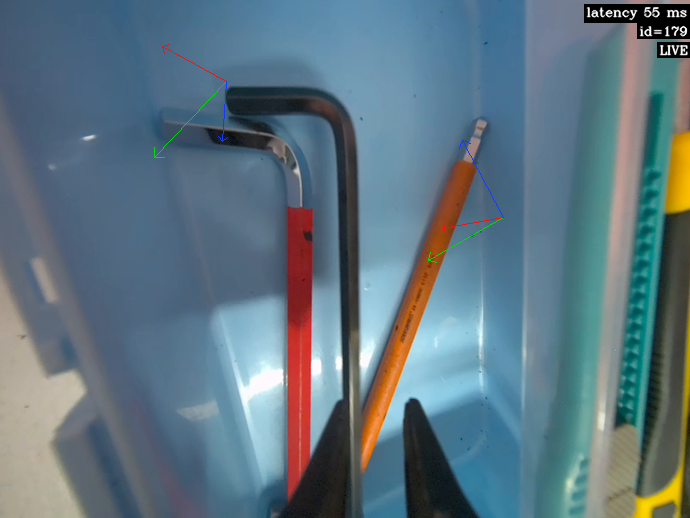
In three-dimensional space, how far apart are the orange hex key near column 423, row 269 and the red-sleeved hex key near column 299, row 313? Approximately 6.4 cm.
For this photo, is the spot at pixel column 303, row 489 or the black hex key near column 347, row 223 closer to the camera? The spot at pixel column 303, row 489.
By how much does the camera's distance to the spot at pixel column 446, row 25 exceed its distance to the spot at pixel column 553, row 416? Approximately 4.6 cm.
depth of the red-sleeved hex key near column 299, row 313 Approximately 12.8 cm.
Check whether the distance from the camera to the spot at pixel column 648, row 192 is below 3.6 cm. No.
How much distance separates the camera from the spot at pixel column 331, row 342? Approximately 14.5 cm.
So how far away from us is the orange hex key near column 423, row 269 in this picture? Approximately 14.5 cm.
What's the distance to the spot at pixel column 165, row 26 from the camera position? Approximately 10.5 cm.
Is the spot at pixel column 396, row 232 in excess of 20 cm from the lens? No.
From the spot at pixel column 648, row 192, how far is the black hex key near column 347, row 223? Approximately 9.9 cm.
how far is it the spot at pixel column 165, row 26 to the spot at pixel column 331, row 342 Approximately 13.2 cm.
